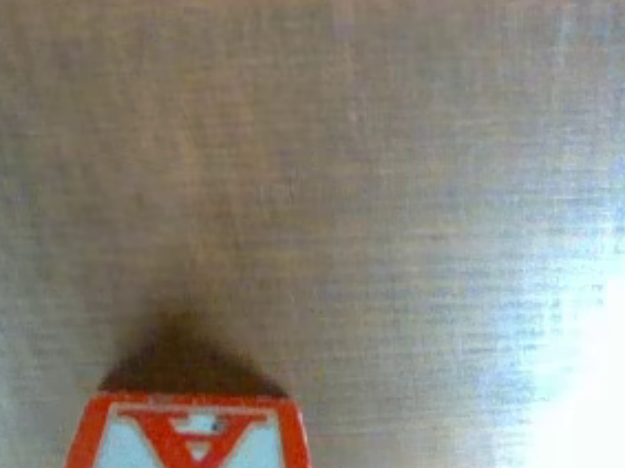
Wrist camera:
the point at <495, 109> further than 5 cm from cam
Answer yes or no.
yes

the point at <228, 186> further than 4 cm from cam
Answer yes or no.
yes

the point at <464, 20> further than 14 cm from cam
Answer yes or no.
no

